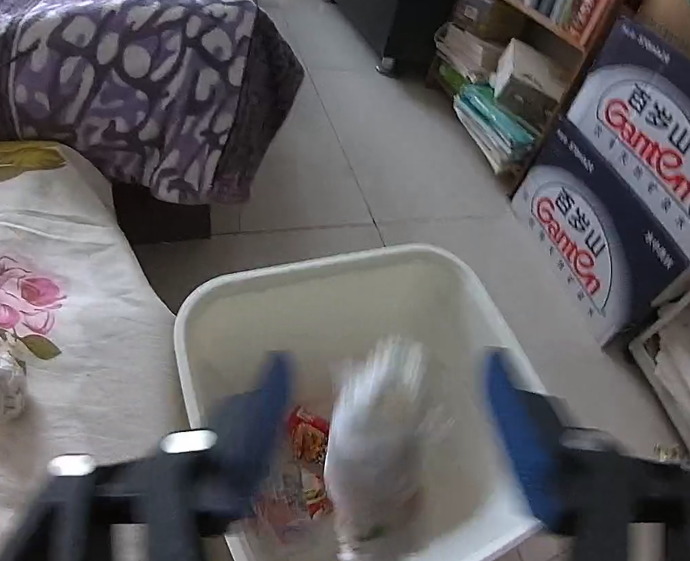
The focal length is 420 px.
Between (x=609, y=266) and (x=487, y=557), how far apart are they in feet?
1.91

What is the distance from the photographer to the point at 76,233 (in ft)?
0.96

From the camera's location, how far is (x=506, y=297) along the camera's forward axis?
2.226ft

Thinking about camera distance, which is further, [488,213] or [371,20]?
[371,20]

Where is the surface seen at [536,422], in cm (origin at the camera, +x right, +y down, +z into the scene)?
(3.9, 3.1, 7.9)

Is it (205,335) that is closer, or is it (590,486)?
(590,486)

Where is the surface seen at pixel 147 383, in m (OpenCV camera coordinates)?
(-0.116, 0.060, 0.222)

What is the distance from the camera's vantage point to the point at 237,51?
0.40m

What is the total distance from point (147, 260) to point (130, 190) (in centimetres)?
12.1

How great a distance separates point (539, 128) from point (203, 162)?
2.224 ft

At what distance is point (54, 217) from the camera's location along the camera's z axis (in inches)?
11.44

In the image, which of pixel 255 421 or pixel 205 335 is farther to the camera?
pixel 205 335

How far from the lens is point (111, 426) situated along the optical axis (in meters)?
0.20

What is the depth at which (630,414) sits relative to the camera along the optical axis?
22.38 inches

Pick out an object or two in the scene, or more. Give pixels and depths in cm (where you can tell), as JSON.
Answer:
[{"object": "white bin", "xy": [329, 276], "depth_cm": 30.1}, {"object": "white crumpled wad", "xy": [377, 460]}]

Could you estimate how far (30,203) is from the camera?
0.926ft

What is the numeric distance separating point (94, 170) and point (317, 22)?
1227 millimetres

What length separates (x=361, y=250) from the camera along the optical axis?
677 mm
